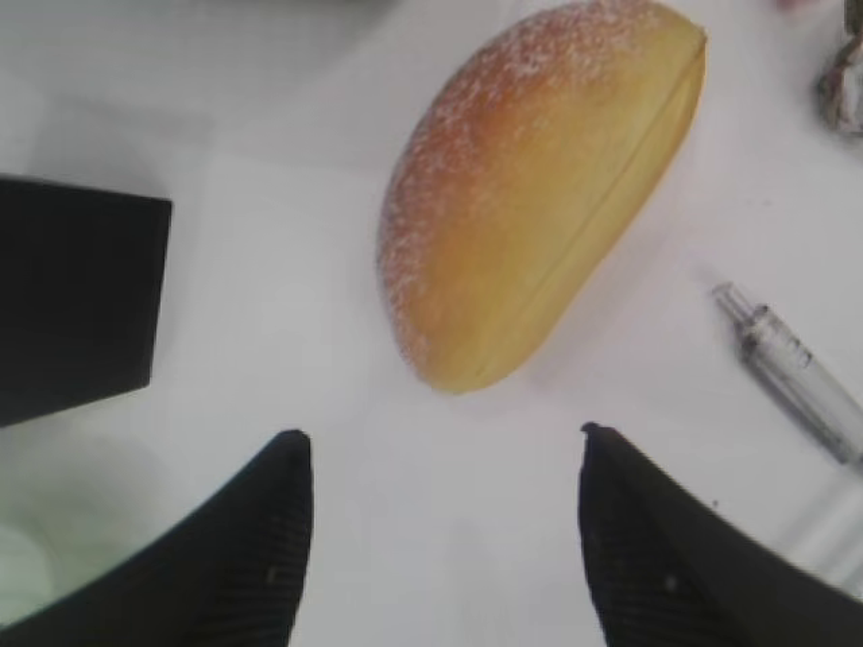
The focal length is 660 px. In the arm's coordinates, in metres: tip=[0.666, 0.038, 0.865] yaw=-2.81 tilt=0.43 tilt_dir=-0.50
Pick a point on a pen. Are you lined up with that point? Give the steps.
Pen: pixel (786, 367)
Where the gripper would land: (531, 382)
Offset right in the picture ≈ 0.071 m
Offset up in the picture ≈ 0.010 m
Picture right, in the arm's axes = (cos(yaw), sin(yaw)) = (cos(-2.81), sin(-2.81)) = (-0.946, -0.326)
Picture up, in the arm's axes = (-sin(yaw), cos(yaw)) = (0.326, -0.946)
Move = offset right × picture right + offset up × picture up = 0.071 × (-0.946, -0.326) + 0.010 × (0.326, -0.946) = (-0.064, -0.033) m
New position = tip + move = (0.666, 0.038) + (-0.064, -0.033) = (0.602, 0.005) m
Distance to move = √((-0.064)² + (-0.033)²) = 0.072 m
Lined up (within 0.02 m)? 0.072 ≥ 0.02, so no
